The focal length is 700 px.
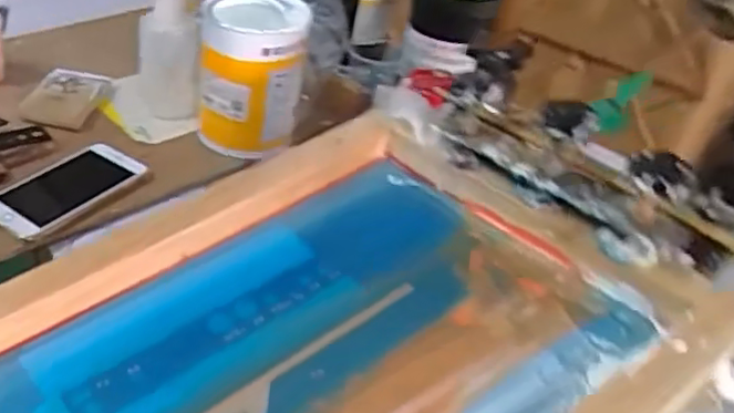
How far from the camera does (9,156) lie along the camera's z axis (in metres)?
0.643

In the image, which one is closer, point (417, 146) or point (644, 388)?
point (644, 388)

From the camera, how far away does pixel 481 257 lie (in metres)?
0.525

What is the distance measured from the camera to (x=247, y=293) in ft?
1.516

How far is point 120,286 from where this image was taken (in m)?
0.442

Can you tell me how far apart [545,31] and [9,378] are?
141.5 cm

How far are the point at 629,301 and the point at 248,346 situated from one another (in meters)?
0.252

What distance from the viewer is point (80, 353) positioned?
0.402m

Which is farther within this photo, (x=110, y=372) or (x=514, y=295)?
(x=514, y=295)

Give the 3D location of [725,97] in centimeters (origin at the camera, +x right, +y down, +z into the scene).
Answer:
(59.3, -18.2, 139.0)

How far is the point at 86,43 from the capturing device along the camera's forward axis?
877 mm

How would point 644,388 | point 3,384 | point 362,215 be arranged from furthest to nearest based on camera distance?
point 362,215
point 644,388
point 3,384

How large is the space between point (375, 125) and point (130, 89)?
373 mm

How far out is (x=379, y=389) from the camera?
419mm

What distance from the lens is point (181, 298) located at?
0.451 metres

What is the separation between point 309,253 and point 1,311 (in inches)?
8.44

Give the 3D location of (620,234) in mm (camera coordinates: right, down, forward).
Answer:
(157, 19, 503)

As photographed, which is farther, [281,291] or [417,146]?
[417,146]

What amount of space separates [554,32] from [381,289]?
1.237 m

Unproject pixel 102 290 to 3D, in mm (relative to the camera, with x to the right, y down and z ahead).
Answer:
(-172, 55, 432)

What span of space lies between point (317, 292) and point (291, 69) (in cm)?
29.9

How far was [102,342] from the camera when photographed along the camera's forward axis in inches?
16.13

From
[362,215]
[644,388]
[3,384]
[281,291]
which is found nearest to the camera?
[3,384]
